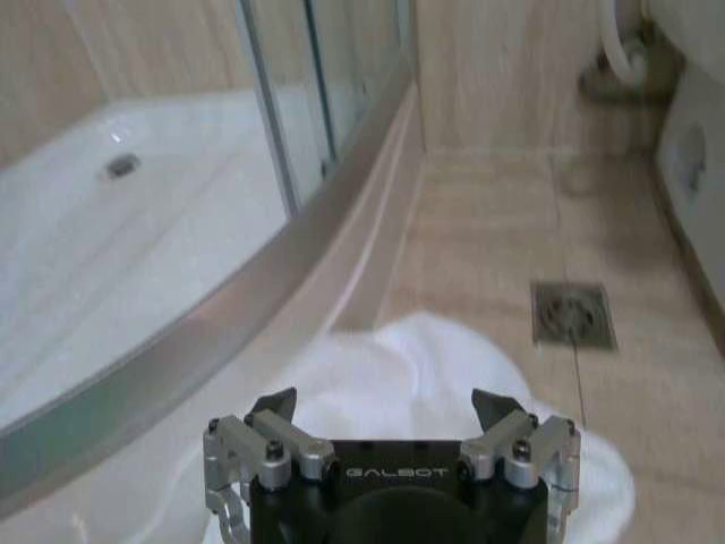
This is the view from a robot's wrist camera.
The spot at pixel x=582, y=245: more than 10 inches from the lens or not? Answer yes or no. Yes
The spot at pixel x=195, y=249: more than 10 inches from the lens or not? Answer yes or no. Yes
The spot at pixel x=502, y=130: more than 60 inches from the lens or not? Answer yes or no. No
